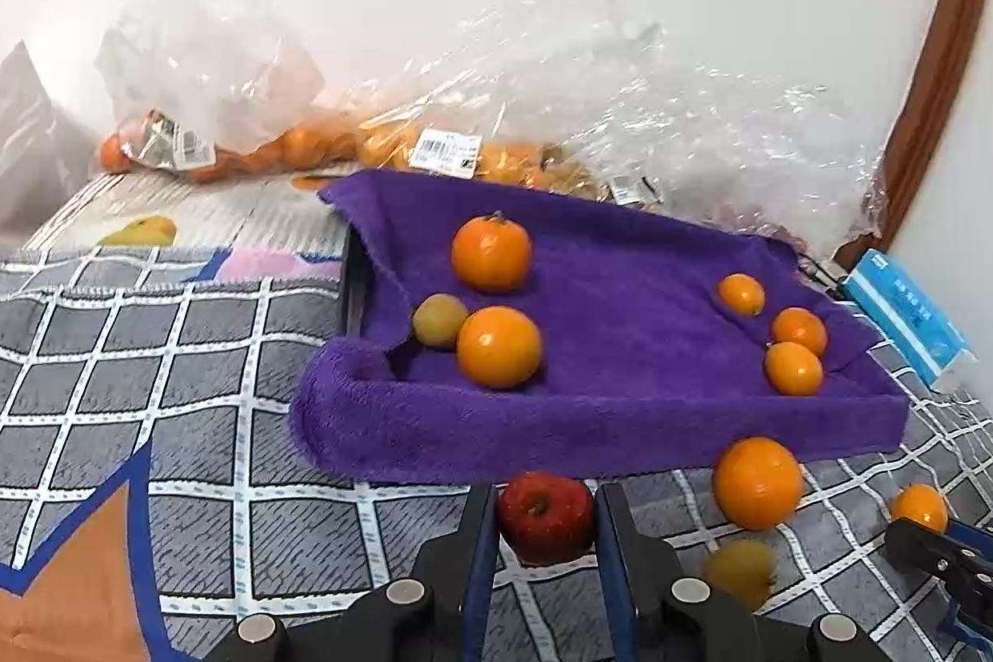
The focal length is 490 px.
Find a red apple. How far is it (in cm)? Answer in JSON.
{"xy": [546, 515], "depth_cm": 10.7}
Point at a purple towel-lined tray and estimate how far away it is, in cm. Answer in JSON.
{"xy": [602, 434], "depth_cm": 17.1}
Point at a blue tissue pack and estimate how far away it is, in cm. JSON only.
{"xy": [914, 314], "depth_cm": 38.0}
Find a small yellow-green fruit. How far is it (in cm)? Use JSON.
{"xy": [742, 570], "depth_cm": 14.6}
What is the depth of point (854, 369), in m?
0.296
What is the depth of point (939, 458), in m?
0.267
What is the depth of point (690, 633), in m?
0.070
